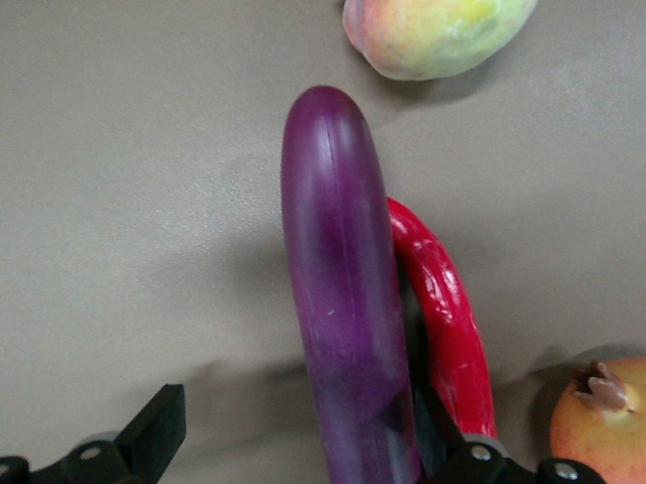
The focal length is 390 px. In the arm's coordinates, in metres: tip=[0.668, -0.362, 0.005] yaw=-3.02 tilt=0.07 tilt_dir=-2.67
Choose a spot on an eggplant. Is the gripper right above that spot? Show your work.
Eggplant: pixel (339, 247)
Going straight down, the gripper lands at: (301, 380)
Gap right in the picture ≈ 0.015 m
Gap up in the picture ≈ 0.064 m
Picture right, in the arm's axes = (cos(yaw), sin(yaw)) = (cos(-3.02), sin(-3.02)) = (-0.993, -0.121)
Picture up, in the arm's axes = (-sin(yaw), cos(yaw)) = (0.121, -0.993)
Move = gap right · picture right + gap up · picture up = 0.015 · (-0.993, -0.121) + 0.064 · (0.121, -0.993) = (-0.007, -0.065) m
New position = tip + move = (0.668, -0.362) + (-0.007, -0.065) = (0.661, -0.427) m
Length of the move = √((-0.007)² + (-0.065)²) = 0.065 m
Lined up (within 0.02 m)? 0.065 ≥ 0.02, so no
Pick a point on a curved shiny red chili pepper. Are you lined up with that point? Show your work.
Curved shiny red chili pepper: pixel (458, 375)
Going straight down, the gripper lands at: (301, 380)
Gap right in the picture ≈ 0.064 m
Gap up in the picture ≈ 0.010 m
Picture right, in the arm's axes = (cos(yaw), sin(yaw)) = (cos(-3.02), sin(-3.02)) = (-0.993, -0.121)
Picture up, in the arm's axes = (-sin(yaw), cos(yaw)) = (0.121, -0.993)
Move = gap right · picture right + gap up · picture up = 0.064 · (-0.993, -0.121) + 0.010 · (0.121, -0.993) = (-0.062, -0.018) m
New position = tip + move = (0.668, -0.362) + (-0.062, -0.018) = (0.606, -0.380) m
Length of the move = √((-0.062)² + (-0.018)²) = 0.065 m
Lined up (within 0.02 m)? 0.065 ≥ 0.02, so no
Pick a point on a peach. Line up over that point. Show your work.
Peach: pixel (411, 39)
Going straight down, the gripper lands at: (301, 380)
Gap right in the picture ≈ 0.039 m
Gap up in the picture ≈ 0.130 m
Picture right, in the arm's axes = (cos(yaw), sin(yaw)) = (cos(-3.02), sin(-3.02)) = (-0.993, -0.121)
Picture up, in the arm's axes = (-sin(yaw), cos(yaw)) = (0.121, -0.993)
Move = gap right · picture right + gap up · picture up = 0.039 · (-0.993, -0.121) + 0.130 · (0.121, -0.993) = (-0.023, -0.134) m
New position = tip + move = (0.668, -0.362) + (-0.023, -0.134) = (0.645, -0.496) m
Length of the move = √((-0.023)² + (-0.134)²) = 0.136 m
Lined up before the move (within 0.02 m)? 0.136 ≥ 0.02, so no
